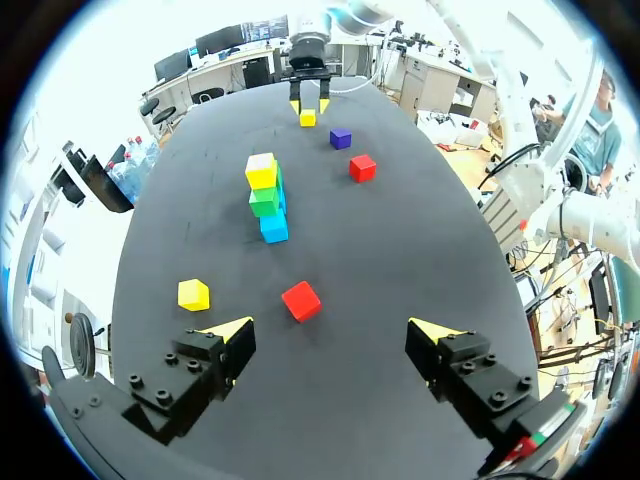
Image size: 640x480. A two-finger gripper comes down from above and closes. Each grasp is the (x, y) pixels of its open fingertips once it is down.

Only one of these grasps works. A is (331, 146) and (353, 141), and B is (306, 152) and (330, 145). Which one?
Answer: A

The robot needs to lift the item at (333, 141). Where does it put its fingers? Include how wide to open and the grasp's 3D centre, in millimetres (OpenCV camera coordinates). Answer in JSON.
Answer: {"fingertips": [[325, 141], [356, 143]], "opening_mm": 60, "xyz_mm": [20, -196, 369]}

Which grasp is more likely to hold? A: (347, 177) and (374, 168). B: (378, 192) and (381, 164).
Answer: A

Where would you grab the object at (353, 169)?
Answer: [[338, 175], [383, 171]]

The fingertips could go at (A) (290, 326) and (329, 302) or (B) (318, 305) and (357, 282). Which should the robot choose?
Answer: A

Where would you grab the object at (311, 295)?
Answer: [[283, 317], [322, 291]]

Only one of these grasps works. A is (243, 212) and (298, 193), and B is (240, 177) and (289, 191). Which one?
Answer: B

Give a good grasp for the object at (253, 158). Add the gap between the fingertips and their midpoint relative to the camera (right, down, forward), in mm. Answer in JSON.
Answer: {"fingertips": [[242, 196], [287, 188]], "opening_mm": 55, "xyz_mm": [-77, -62, 235]}

